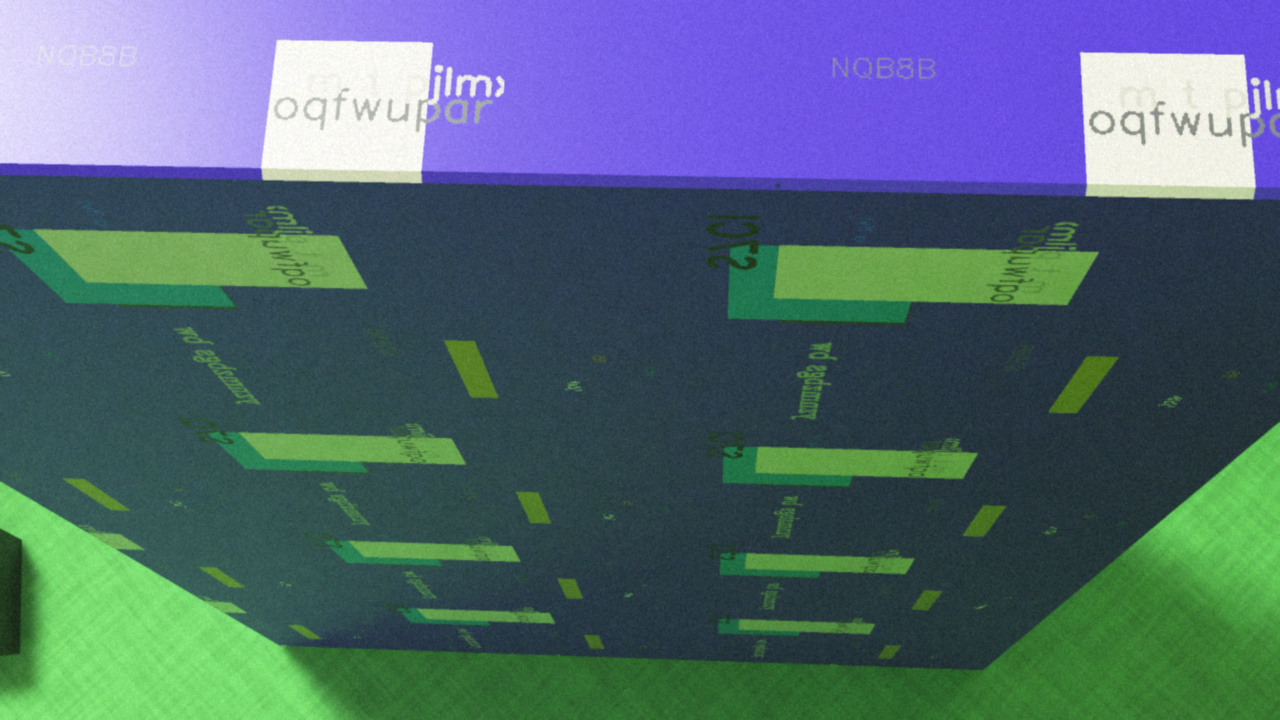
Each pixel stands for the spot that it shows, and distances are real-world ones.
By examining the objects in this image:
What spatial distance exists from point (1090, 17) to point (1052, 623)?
0.306 metres

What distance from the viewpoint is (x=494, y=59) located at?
0.147m

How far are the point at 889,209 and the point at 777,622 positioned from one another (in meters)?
0.230

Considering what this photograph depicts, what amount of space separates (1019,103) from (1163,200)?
0.60 inches

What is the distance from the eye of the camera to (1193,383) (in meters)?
0.190

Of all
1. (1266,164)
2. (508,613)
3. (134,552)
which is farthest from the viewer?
(508,613)

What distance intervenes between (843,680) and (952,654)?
37 mm

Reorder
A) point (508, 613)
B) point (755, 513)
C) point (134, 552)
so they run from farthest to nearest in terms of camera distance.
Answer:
point (508, 613) > point (134, 552) > point (755, 513)

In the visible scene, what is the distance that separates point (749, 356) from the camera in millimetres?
187

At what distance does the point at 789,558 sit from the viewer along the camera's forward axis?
11.65 inches

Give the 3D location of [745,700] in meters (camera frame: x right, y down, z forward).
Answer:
(0.028, 0.089, 0.425)

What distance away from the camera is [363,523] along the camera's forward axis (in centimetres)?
28.2

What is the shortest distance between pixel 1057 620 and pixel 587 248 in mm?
304

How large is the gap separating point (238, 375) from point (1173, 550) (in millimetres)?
304

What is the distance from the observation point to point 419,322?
0.592 ft

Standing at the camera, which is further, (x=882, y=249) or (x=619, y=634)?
(x=619, y=634)

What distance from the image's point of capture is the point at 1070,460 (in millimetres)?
224

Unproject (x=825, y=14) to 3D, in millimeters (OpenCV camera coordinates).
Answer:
(17, -31, 147)

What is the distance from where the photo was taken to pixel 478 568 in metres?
0.317

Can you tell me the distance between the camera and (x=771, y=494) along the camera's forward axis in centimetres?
25.0

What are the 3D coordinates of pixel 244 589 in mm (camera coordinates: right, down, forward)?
(-86, 50, 351)

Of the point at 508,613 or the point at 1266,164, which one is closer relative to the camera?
the point at 1266,164
